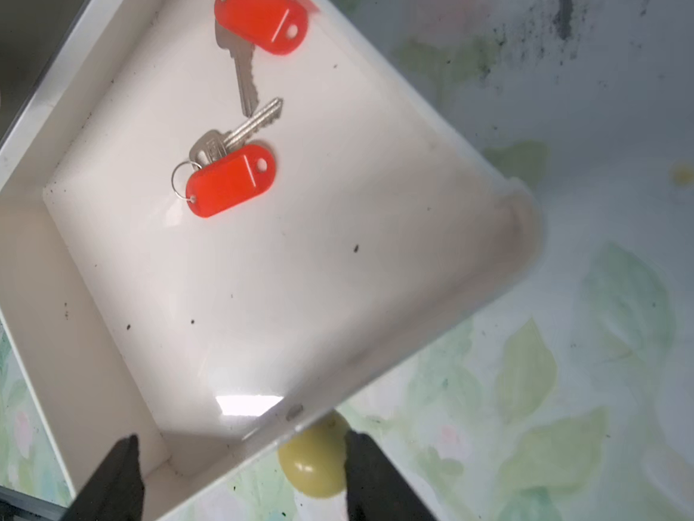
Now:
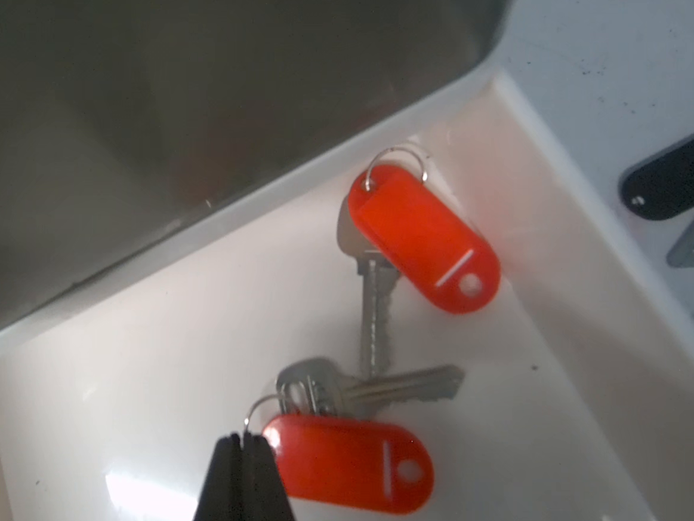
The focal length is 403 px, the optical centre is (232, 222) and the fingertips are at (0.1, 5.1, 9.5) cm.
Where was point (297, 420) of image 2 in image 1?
[201, 171]
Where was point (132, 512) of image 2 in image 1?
[141, 250]
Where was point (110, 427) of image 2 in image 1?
[119, 214]
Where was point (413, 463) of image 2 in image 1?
[263, 159]
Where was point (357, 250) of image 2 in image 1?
[227, 42]
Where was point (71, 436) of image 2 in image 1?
[108, 228]
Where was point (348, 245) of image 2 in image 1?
[222, 42]
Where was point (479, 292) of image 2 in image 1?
[297, 34]
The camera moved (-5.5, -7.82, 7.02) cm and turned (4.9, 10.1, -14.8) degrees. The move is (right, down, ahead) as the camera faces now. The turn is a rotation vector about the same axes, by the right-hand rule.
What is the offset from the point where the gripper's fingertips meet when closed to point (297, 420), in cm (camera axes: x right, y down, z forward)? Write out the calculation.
Same point in image 1: (201, 171)
Lens distortion: small, but non-square pixels can throw off triangulation
Estimated depth ~ 12.7 cm
Right of the camera ~ 2.0 cm
Down from the camera ~ 5.8 cm
Offset = (right, down, depth) - fingertips = (2.0, 5.8, 12.7) - (0.1, 5.1, 9.5) = (1.9, 0.7, 3.2) cm
Would the fingertips close on that exact spot? no
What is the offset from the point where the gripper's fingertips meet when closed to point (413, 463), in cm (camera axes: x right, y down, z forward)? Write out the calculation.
Same point in image 1: (263, 159)
Lens distortion: small, but non-square pixels can throw off triangulation
Estimated depth ~ 11.8 cm
Right of the camera ~ 5.3 cm
Down from the camera ~ 6.6 cm
Offset = (right, down, depth) - fingertips = (5.3, 6.6, 11.8) - (0.1, 5.1, 9.5) = (5.2, 1.5, 2.3) cm
Would the fingertips close on that exact spot? no
